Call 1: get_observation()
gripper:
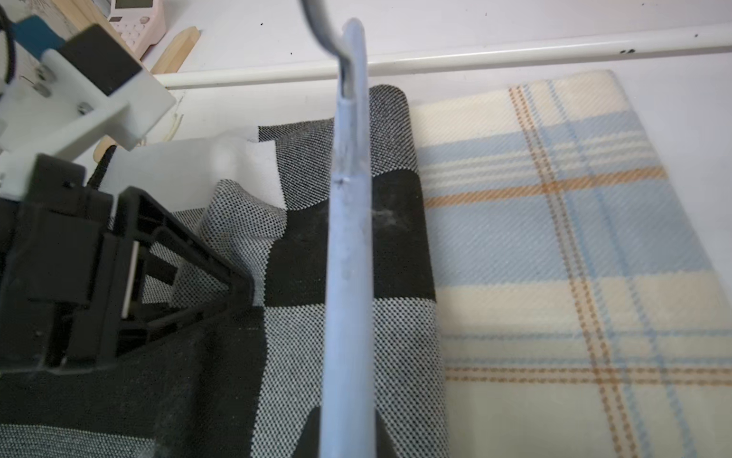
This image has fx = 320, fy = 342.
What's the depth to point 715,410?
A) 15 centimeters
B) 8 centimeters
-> A) 15 centimeters
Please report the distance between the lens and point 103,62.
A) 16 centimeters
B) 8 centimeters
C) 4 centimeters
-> A) 16 centimeters
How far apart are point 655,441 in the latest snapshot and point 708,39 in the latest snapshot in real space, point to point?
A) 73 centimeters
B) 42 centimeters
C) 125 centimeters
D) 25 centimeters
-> D) 25 centimeters
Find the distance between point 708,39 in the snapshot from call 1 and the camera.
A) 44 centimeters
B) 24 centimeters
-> B) 24 centimeters
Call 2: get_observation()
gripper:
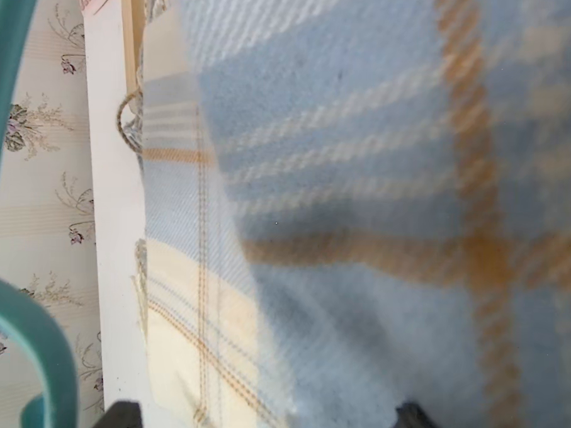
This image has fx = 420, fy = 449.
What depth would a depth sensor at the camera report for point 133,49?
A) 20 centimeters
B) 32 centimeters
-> B) 32 centimeters
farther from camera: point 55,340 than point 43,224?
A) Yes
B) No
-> B) No
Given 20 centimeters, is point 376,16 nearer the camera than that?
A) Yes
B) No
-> A) Yes
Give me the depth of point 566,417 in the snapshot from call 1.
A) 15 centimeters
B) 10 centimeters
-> A) 15 centimeters
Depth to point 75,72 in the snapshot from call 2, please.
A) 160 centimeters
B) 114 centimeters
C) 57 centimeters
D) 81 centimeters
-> C) 57 centimeters
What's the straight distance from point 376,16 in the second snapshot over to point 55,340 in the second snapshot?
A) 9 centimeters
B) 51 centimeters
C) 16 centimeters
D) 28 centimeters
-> A) 9 centimeters
